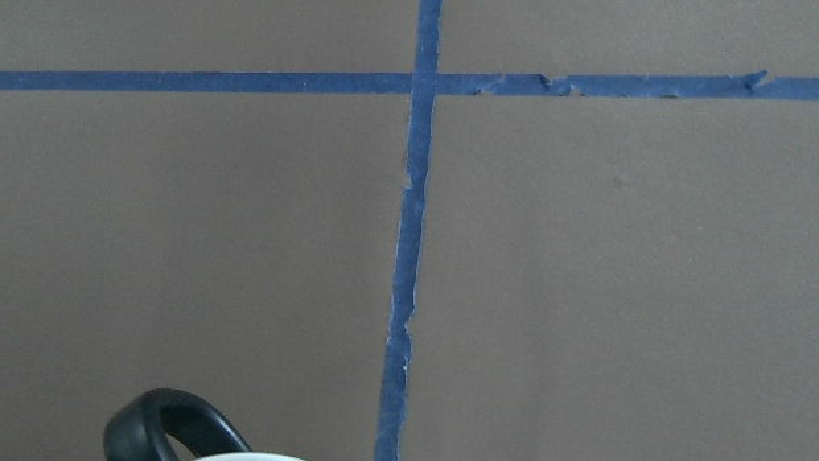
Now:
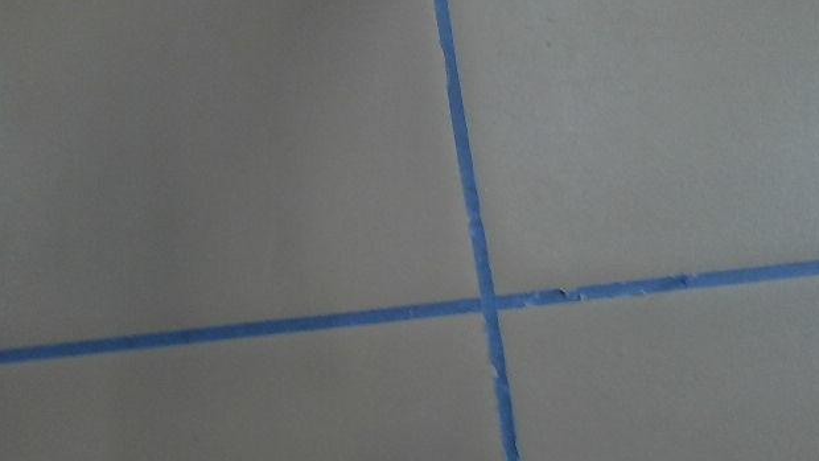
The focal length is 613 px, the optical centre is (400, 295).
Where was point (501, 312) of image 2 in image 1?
[439, 97]
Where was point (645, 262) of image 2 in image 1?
[688, 50]
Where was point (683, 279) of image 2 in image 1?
[749, 82]
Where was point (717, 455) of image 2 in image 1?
[748, 366]
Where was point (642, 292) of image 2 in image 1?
[673, 95]
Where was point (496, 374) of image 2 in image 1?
[409, 185]
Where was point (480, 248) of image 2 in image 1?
[431, 4]
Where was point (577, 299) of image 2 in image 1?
[565, 92]
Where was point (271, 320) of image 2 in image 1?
[115, 69]
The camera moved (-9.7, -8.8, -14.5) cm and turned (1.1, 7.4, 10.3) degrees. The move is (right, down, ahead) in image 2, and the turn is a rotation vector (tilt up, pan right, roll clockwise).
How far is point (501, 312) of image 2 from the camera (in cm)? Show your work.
Match in image 1: (439, 97)
Lens distortion: small
With the camera's turn undone = (439, 97) rotated by (-1.1, -7.4, -10.3) degrees = (325, 112)
Parallax in y = 112 - 312 = -200 px
Pixels from centre = 112 - 295 = -183 px
Depth = (focal length × move down - pixels from centre × move ahead) / parallax = (613 × (-8.8) - (-183) × (-14.5)) / (-200) = (-5394.4 - 2653.5) / (-200) = -8047.9 / (-200) = 40.2 cm
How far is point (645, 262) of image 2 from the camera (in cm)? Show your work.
Match in image 1: (688, 50)
Lens distortion: small
With the camera's turn undone = (688, 50) rotated by (-1.1, -7.4, -10.3) degrees = (551, 36)
Parallax in y = 36 - 262 = -226 px
Pixels from centre = 36 - 295 = -259 px
Depth = (focal length × move down - pixels from centre × move ahead) / parallax = (613 × (-8.8) - (-259) × (-14.5)) / (-226) = (-5394.4 - 3755.5) / (-226) = -9149.9 / (-226) = 40.5 cm
